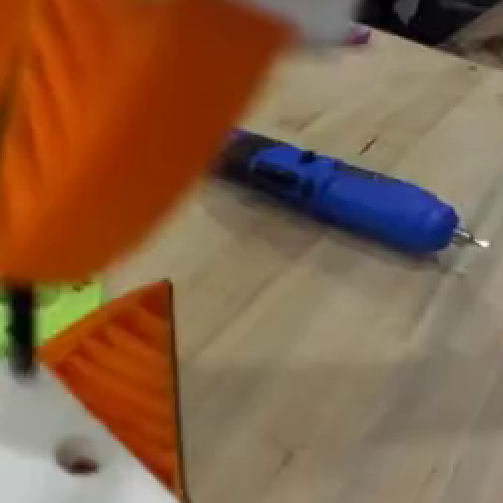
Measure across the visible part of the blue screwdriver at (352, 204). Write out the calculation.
True size ~ 4.3 cm
Edge pixels: (344, 227), (366, 171)
Apparent size = sqrt((366 - 344)**2 + (227 - 171)**2) = 60 px
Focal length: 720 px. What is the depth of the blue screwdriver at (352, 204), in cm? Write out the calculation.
Distance = focal length * true size / apparent size = 720 * 4.3 / 60 = 51.6 cm
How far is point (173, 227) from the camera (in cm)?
51.4
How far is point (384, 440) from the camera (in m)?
0.382
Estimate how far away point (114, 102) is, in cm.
8.9
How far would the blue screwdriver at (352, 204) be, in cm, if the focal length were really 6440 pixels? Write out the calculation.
Distance = focal length * true size / apparent size = 6440 * 4.3 / 60 = 461.5 cm
